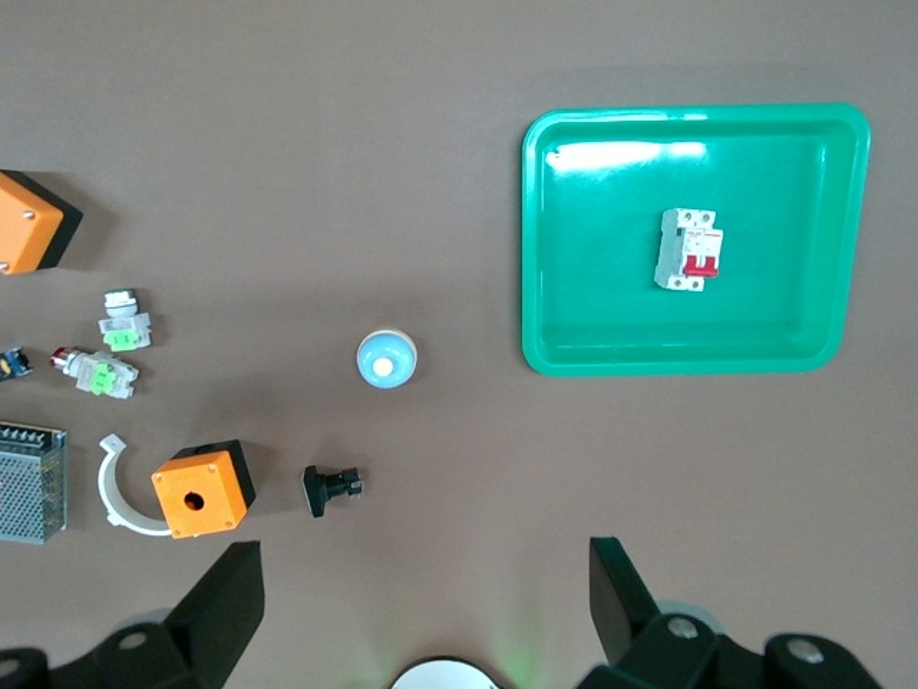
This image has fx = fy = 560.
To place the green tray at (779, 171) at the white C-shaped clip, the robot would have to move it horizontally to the left in the image.
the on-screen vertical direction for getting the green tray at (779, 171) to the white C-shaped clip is down
